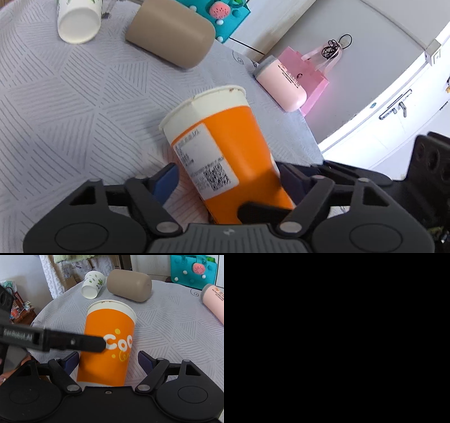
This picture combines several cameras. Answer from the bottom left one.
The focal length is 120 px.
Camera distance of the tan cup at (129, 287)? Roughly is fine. 27 centimeters
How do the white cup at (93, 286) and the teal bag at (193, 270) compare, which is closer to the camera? the white cup
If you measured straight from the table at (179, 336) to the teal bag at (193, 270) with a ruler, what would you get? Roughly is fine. 54 centimeters
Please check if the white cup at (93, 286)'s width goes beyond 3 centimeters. yep
